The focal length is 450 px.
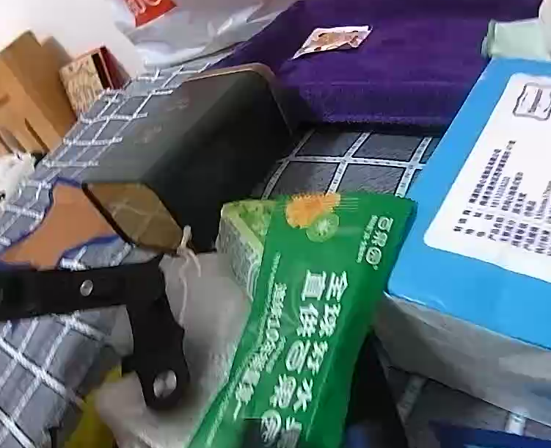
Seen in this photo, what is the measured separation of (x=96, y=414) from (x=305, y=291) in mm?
113

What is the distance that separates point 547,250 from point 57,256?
0.337 metres

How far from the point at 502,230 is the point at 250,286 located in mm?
97

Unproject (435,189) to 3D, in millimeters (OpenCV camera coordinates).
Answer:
(55, -14, 150)

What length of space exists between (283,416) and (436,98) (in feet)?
0.653

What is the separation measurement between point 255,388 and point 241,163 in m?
0.168

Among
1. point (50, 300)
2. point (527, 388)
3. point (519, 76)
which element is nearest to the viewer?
point (527, 388)

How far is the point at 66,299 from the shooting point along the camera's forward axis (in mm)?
160

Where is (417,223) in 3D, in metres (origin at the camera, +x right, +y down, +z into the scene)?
(0.046, -0.001, 0.143)

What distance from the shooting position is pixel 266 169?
29.3cm

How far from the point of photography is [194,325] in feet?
0.579

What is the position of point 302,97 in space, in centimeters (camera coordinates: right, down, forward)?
(1.7, -8.5, 29.2)

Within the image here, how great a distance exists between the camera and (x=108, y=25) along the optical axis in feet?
2.627

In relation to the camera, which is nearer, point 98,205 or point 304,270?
point 304,270

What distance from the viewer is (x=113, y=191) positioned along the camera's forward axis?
0.251m

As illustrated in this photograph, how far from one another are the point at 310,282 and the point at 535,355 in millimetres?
72

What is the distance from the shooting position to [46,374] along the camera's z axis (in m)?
0.243

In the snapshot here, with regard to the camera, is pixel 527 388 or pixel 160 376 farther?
pixel 160 376

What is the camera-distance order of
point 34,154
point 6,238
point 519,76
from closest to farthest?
1. point 519,76
2. point 6,238
3. point 34,154

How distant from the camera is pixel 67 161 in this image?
0.476 metres

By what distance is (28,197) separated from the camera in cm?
44.7

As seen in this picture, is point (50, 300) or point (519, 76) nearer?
point (50, 300)

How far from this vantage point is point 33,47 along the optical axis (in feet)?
2.835
